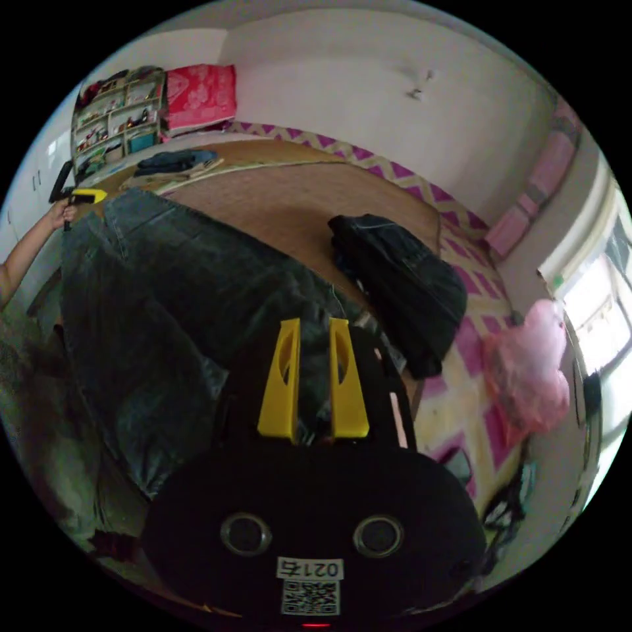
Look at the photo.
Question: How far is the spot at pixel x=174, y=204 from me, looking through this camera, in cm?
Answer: 41.7

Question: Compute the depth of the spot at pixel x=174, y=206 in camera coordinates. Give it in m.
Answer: 0.412

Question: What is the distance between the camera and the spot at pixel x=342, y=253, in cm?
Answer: 44.3

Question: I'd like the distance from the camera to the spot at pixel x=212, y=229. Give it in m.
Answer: 0.387

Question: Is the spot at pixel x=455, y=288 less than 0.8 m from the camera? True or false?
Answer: True.

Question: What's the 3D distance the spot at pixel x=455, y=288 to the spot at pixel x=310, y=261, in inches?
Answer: 15.1

